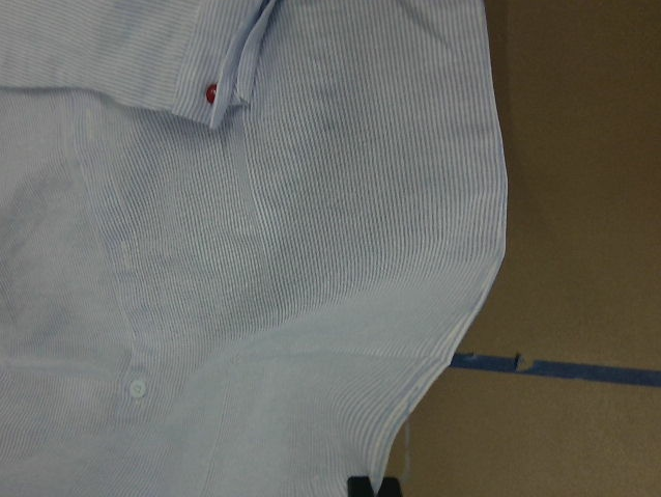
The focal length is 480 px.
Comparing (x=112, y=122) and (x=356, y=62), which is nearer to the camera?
(x=356, y=62)

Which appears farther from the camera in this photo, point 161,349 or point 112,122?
point 161,349

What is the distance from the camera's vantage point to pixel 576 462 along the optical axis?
28.4 centimetres

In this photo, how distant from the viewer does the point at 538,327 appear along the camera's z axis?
275 mm

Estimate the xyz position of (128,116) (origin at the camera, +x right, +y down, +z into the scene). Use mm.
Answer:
(-131, -85, 311)

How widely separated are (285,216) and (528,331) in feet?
0.520

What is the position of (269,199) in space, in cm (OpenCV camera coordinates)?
(-3.7, -3.0, 29.5)

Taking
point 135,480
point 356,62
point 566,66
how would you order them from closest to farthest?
1. point 566,66
2. point 356,62
3. point 135,480

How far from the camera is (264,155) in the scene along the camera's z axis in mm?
291

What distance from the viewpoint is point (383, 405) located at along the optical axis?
19.2cm

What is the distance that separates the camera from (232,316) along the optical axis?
323mm

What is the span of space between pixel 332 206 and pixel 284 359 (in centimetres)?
9.3

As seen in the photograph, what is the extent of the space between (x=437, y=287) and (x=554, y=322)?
0.248 ft

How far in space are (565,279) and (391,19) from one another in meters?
0.170

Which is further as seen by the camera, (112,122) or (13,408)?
(13,408)

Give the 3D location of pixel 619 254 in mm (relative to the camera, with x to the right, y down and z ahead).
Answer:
(153, 3, 253)

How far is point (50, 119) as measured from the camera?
0.340m

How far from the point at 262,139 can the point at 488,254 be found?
0.483 ft

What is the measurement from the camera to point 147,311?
1.153ft

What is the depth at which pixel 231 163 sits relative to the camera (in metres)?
0.304

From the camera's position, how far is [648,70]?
0.746 ft

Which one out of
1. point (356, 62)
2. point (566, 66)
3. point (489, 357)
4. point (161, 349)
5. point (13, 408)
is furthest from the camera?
point (13, 408)

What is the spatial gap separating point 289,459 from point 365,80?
19.6 cm
